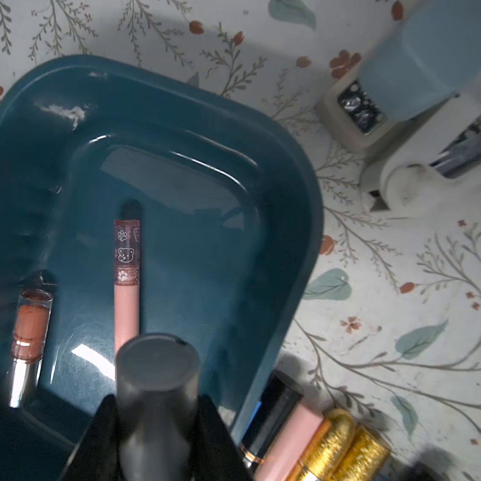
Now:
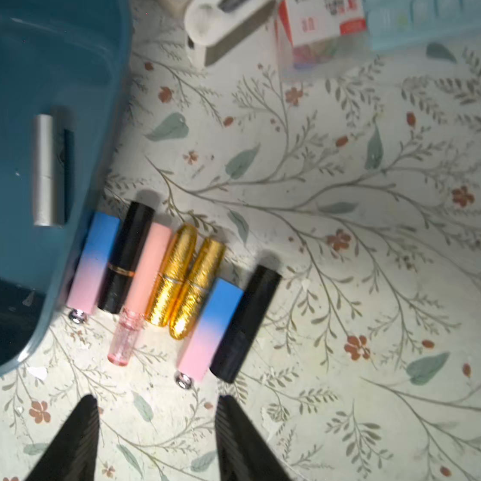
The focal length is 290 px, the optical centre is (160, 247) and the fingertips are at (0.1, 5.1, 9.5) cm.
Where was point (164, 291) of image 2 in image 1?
out of view
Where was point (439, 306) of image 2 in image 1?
out of view
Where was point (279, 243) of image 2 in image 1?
[456, 443]
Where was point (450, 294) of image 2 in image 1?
out of view
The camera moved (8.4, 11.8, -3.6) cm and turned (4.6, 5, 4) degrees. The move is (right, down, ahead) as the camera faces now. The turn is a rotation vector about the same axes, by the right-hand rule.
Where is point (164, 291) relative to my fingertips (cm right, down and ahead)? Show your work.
Match in image 1: out of view, so can't triangulate
Estimated depth ≈ 21.1 cm
Right of the camera ≈ 0.3 cm
Down from the camera ≈ 3.0 cm
Offset = (right, down, depth) - fingertips = (0.3, 3.0, 21.1) - (0.1, 5.1, 9.5) = (0.2, -2.1, 11.6) cm
Between the fingers? no
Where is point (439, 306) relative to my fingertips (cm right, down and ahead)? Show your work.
Match in image 1: out of view, so can't triangulate
Estimated depth ≈ 21.2 cm
Right of the camera ≈ 20.4 cm
Down from the camera ≈ 4.0 cm
Offset = (right, down, depth) - fingertips = (20.4, 4.0, 21.2) - (0.1, 5.1, 9.5) = (20.3, -1.1, 11.7) cm
Between the fingers? no
